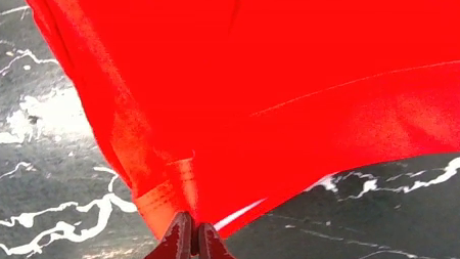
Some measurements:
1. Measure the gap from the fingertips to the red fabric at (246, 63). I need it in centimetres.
roughly 6.8 cm
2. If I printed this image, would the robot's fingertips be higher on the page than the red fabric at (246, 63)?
no
